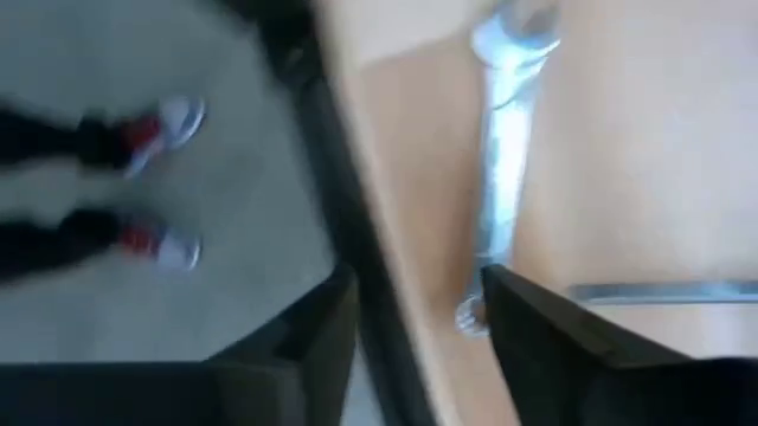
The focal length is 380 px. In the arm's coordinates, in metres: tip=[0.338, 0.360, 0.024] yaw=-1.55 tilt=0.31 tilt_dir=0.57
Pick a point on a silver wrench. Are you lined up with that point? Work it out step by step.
Silver wrench: at (507, 154)
Going straight down, the gripper lands at: (428, 260)
Offset right in the image ≈ 0.026 m
Offset up in the image ≈ 0.037 m
Image right, in the arm's axes = (cos(yaw), sin(yaw)) = (cos(-1.55), sin(-1.55)) = (0.021, -1.000)
Image up, in the arm's axes = (-sin(yaw), cos(yaw)) = (1.000, 0.021)
Move = offset right × image right + offset up × image up = 0.026 × (0.021, -1.000) + 0.037 × (1.000, 0.021) = (0.038, -0.025) m
New position = tip + move = (0.338, 0.360) + (0.038, -0.025) = (0.376, 0.335) m
Length of the move = √(0.038² + (-0.025)²) = 0.045 m
Lined up (within 0.02 m)? 0.045 ≥ 0.02, so no
